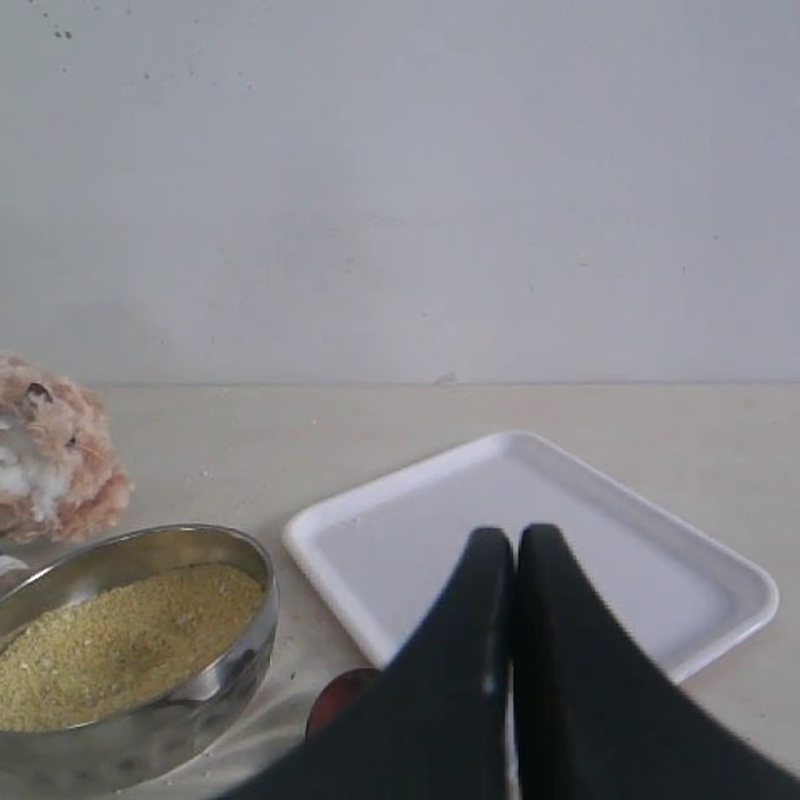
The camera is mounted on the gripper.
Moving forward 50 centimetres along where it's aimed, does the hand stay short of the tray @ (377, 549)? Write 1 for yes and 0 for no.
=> 0
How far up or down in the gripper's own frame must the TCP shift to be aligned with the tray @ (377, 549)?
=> 21.3 centimetres down
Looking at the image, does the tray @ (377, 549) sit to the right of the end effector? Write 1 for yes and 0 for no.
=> 0
